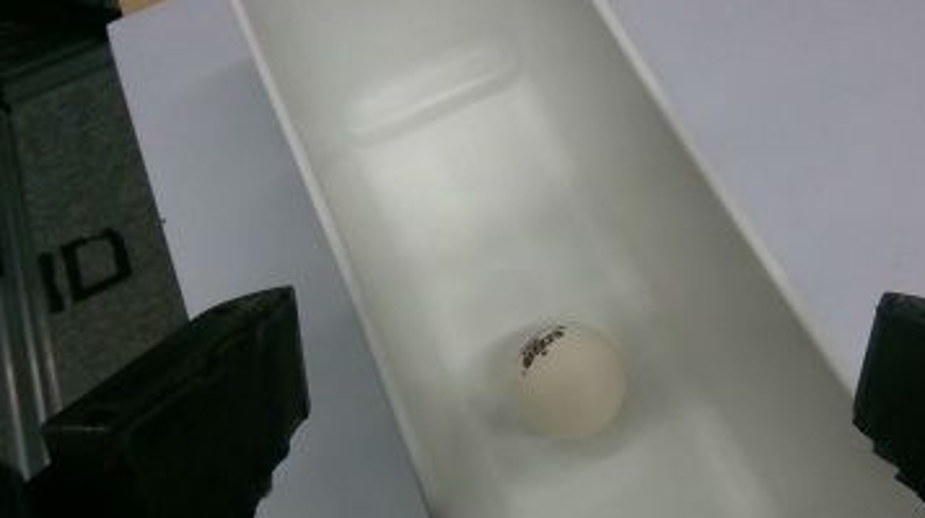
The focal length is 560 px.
If arms enter from the left and right edges of the photo and the nearer arm always does the grasp, should the right arm take the tray at column 703, row 213?
a: no b: yes
-> b: yes
Hit the tray at column 703, row 213 from its left side, as seen in the image: would it move toward the picture's middle?
a: yes b: no
-> b: no
